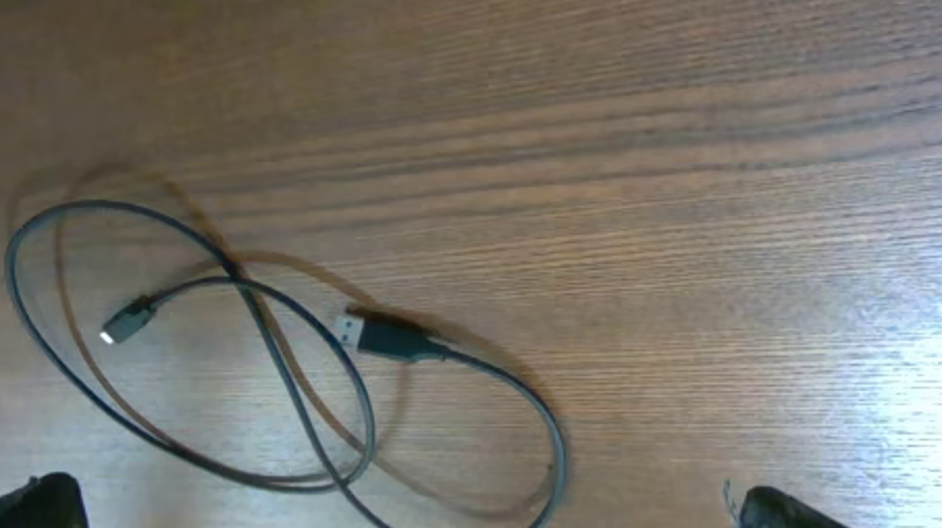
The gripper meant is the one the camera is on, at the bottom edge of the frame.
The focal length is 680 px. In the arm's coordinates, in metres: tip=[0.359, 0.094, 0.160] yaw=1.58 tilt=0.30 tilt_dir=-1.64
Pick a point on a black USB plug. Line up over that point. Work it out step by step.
Black USB plug: at (373, 333)
Going straight down, the gripper lands at: (555, 190)
Gap right in the image ≈ -0.069 m
Gap up in the image ≈ -0.066 m
Image right, in the arm's axes = (cos(yaw), sin(yaw)) = (cos(1.58), sin(1.58)) = (-0.009, 1.000)
Image up, in the arm's axes = (-sin(yaw), cos(yaw)) = (-1.000, -0.009)
Move = gap right · image right + gap up · image up = -0.069 · (-0.009, 1.000) + (-0.066) · (-1.000, -0.009) = (0.067, -0.068) m
Target = tip + move = (0.359, 0.094) + (0.067, -0.068) = (0.426, 0.026) m
Distance to move = √(0.067² + (-0.068)²) = 0.095 m
Lined up to begin with (within 0.02 m)? 0.095 ≥ 0.02, so no
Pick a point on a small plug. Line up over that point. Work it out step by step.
Small plug: at (134, 319)
Going straight down, the gripper lands at: (555, 190)
Gap right in the image ≈ -0.194 m
Gap up in the image ≈ -0.081 m
Image right, in the arm's axes = (cos(yaw), sin(yaw)) = (cos(1.58), sin(1.58)) = (-0.009, 1.000)
Image up, in the arm's axes = (-sin(yaw), cos(yaw)) = (-1.000, -0.009)
Move = gap right · image right + gap up · image up = -0.194 · (-0.009, 1.000) + (-0.081) · (-1.000, -0.009) = (0.083, -0.193) m
Target = tip + move = (0.359, 0.094) + (0.083, -0.193) = (0.442, -0.099) m
Distance to move = √(0.083² + (-0.193)²) = 0.210 m
Lined up to begin with (within 0.02 m)? 0.210 ≥ 0.02, so no
